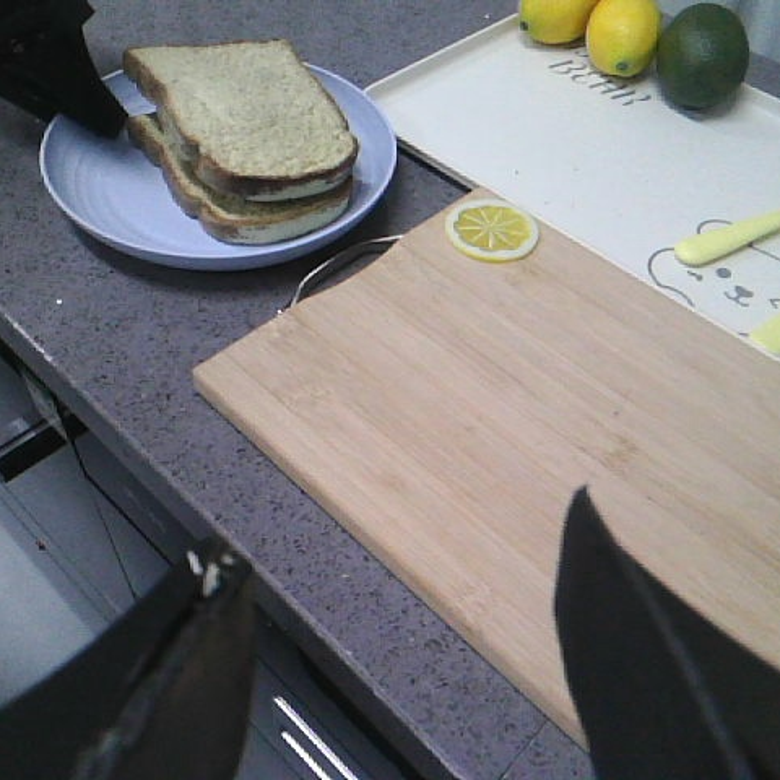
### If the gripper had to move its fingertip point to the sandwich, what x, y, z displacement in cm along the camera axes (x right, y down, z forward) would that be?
(-8.4, -16.0, 35.9)

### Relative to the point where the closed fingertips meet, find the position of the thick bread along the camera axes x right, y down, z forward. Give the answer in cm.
(-9.4, -19.9, 38.6)

